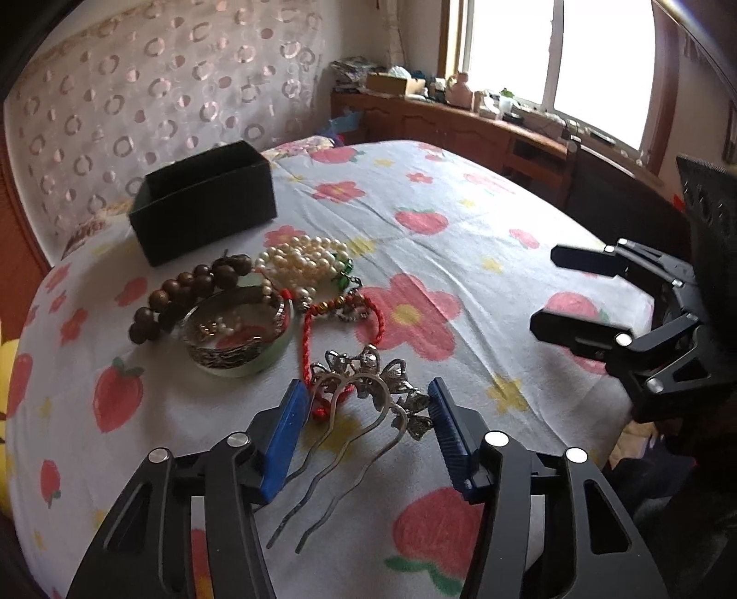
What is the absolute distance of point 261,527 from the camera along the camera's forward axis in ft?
0.291

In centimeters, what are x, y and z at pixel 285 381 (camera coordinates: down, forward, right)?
(3.4, 13.8, -4.2)

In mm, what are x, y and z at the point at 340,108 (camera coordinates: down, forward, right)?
(-1569, 1743, -214)

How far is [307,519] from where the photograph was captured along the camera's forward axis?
9.4 cm

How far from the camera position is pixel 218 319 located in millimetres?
156

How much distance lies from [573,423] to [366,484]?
0.389 ft

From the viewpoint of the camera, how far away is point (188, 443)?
0.109 metres

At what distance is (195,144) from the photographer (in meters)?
1.407

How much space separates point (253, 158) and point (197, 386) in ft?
0.738

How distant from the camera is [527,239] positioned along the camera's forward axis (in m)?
0.242

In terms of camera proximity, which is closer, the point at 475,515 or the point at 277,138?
the point at 475,515

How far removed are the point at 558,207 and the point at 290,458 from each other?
2.866 feet

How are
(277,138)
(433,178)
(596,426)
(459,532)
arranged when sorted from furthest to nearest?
(277,138)
(433,178)
(596,426)
(459,532)

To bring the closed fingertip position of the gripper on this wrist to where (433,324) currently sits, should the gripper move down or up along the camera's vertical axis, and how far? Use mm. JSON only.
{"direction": "up", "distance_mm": 29}

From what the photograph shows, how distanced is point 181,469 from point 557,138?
1747 millimetres

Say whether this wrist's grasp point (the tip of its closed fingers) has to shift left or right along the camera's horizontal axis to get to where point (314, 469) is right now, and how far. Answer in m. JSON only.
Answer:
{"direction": "left", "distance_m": 0.023}

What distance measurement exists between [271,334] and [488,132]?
4.684 feet

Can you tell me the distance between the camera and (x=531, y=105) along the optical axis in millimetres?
1147

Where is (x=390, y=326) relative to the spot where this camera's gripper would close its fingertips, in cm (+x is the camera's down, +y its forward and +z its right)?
(-2.7, 3.4, 1.3)

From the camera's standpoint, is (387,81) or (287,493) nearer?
(287,493)

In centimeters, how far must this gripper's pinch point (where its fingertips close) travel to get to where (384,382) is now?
1.5

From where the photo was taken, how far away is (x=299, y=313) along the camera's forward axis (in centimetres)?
16.4

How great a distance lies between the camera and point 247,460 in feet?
0.225

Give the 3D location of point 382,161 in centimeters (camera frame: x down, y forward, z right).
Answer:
(-21.1, 35.4, 1.9)

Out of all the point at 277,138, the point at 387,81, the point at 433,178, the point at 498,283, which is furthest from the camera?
the point at 277,138

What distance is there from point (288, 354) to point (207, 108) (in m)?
2.067

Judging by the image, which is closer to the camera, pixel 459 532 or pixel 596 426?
pixel 459 532
